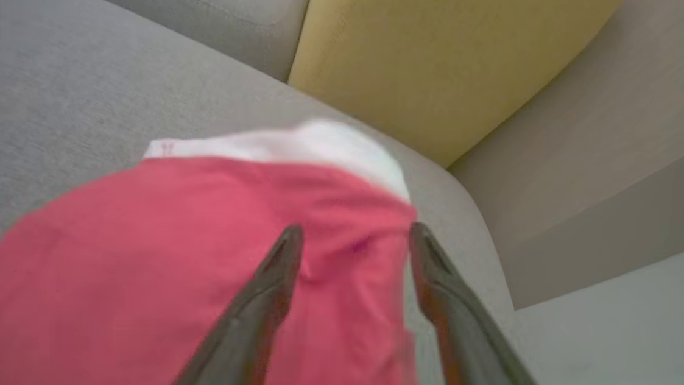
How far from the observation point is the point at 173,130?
0.670 feet

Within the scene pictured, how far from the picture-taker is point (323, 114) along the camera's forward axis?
1.051 feet

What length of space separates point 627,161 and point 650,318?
12.06 inches

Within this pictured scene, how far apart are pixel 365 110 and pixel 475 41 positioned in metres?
0.16

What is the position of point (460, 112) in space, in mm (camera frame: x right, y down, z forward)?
(168, -113, 425)

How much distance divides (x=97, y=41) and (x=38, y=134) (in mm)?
100

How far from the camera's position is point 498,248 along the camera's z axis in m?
0.42

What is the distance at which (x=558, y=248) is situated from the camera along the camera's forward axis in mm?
391

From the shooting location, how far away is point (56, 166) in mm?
156

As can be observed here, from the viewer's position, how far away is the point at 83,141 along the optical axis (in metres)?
0.17

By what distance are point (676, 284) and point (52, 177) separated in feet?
2.34

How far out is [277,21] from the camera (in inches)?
17.89

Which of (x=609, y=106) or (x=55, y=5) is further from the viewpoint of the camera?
(x=609, y=106)

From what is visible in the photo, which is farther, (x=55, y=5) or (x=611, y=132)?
(x=611, y=132)

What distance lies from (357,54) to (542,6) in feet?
0.68

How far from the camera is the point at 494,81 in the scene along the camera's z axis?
386 mm

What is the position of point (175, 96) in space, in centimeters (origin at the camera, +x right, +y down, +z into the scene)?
(-12.0, -6.9, 22.1)

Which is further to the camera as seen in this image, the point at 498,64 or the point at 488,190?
the point at 488,190

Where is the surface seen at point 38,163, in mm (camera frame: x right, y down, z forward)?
(-154, -15, 151)

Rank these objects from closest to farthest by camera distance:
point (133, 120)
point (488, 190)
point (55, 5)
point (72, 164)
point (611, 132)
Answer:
point (72, 164) < point (133, 120) < point (55, 5) < point (611, 132) < point (488, 190)

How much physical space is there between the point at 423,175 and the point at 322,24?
0.23 metres

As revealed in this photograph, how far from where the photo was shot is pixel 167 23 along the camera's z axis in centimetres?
38.6

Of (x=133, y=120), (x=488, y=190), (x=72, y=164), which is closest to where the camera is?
(x=72, y=164)
